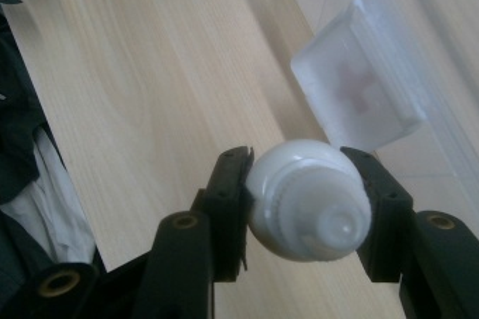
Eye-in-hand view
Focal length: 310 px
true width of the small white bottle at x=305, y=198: 0.029 m
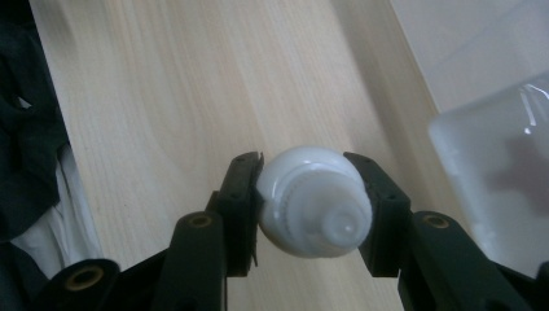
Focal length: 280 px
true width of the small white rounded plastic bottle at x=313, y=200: 0.030 m
